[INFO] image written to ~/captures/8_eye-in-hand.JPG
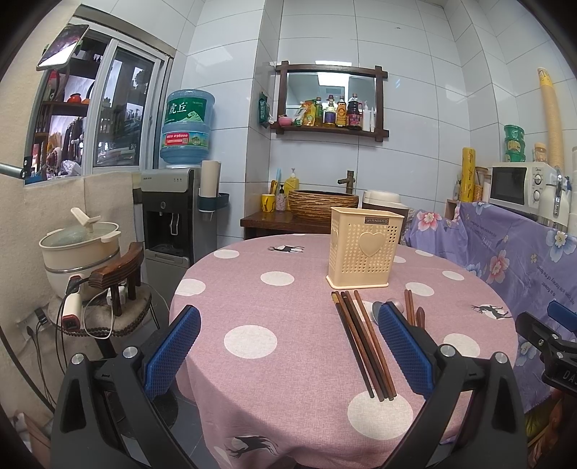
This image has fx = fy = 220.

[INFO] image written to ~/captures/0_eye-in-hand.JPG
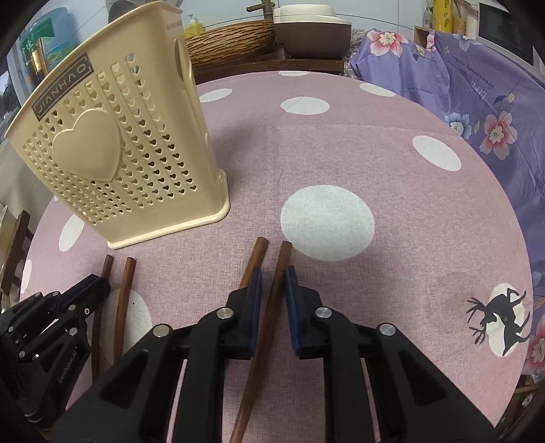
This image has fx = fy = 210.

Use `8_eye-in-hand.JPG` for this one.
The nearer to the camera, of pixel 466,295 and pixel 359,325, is pixel 359,325.
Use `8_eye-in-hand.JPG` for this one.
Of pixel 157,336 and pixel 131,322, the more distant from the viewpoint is pixel 131,322.
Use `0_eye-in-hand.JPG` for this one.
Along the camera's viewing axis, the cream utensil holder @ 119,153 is 9.2 centimeters out.
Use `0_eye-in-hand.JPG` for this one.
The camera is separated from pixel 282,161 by 19.5 centimeters.
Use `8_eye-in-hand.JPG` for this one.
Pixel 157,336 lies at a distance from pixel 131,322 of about 51.0 centimeters.
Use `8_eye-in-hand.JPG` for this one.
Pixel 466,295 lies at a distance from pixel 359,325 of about 31.6 centimeters.
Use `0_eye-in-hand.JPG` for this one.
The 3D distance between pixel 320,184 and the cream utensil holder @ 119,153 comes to 15.1 centimeters.
